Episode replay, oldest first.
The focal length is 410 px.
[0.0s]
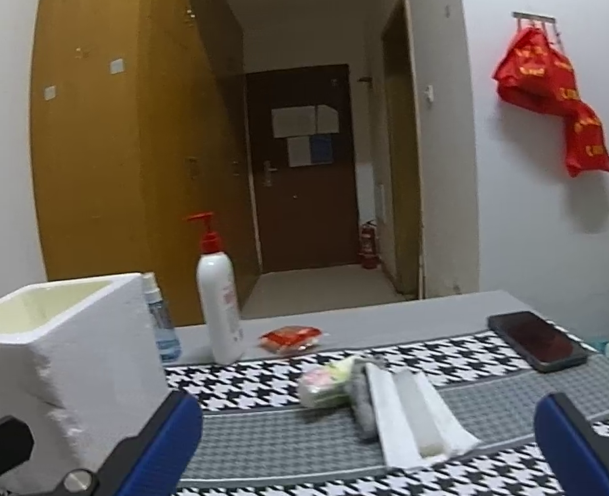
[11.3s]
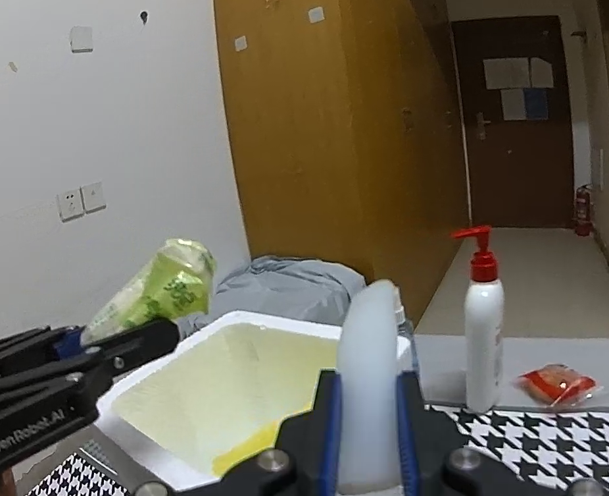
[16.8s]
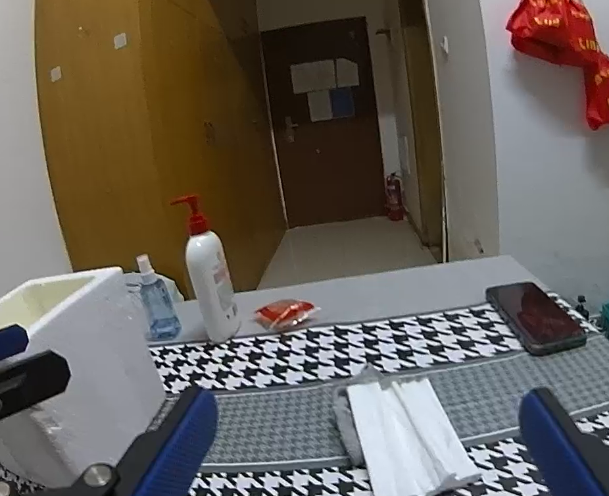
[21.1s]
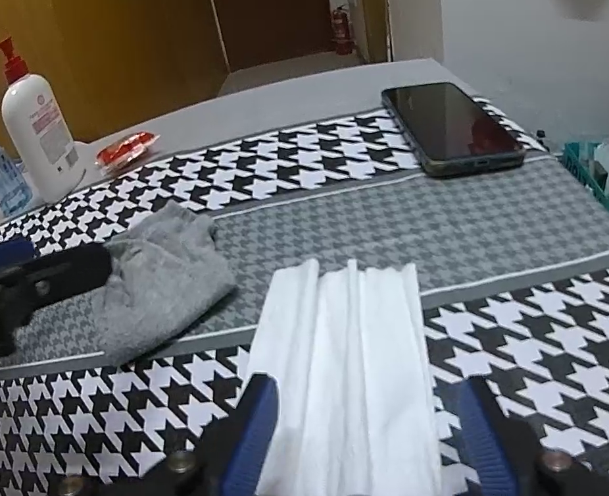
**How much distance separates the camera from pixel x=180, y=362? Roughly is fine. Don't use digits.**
Nineteen centimetres

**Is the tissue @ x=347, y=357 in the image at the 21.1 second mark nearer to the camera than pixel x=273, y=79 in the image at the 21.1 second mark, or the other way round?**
The tissue @ x=347, y=357 in the image at the 21.1 second mark

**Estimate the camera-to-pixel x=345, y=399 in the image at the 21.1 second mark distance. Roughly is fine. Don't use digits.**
Fifteen centimetres

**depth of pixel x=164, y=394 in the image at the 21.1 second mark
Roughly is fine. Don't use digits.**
Eighteen centimetres

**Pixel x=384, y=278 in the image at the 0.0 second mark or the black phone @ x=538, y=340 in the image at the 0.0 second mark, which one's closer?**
The black phone @ x=538, y=340 in the image at the 0.0 second mark

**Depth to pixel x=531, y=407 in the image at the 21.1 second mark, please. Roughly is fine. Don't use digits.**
Thirteen centimetres

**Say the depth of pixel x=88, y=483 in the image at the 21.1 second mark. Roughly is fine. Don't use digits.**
Seven centimetres

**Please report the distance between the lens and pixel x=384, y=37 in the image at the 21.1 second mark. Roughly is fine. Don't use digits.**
Two hundred forty-one centimetres

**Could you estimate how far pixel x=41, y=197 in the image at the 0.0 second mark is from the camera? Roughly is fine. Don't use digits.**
One hundred fifty-two centimetres

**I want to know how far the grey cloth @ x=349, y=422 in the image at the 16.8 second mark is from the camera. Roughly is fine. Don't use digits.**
Thirty-one centimetres

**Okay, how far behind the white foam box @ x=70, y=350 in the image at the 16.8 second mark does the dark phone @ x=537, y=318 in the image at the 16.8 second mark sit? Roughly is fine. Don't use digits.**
Twelve centimetres

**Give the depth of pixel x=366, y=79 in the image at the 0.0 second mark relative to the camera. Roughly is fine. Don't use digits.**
Three hundred fifty-two centimetres

